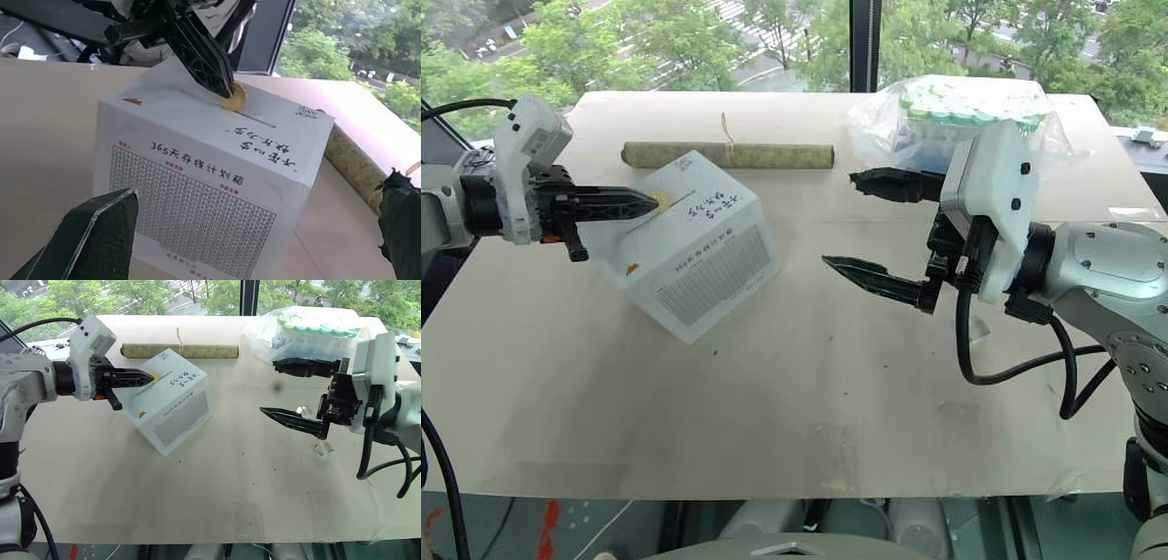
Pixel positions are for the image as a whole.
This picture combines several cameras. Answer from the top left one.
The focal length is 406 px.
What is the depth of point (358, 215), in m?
0.480
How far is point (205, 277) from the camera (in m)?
0.348
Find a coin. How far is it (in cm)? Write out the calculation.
Location: (237, 102)
Opposite edges: (228, 109), (243, 88)
Size in the image = √((243 − 228)² + (109 − 88)²) = 26 px
Physical size ≈ 2.1 cm
Depth = focal length × physical size / size in the image = 406 × 2.1 / 26 = 32.8 cm
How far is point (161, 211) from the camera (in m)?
0.331
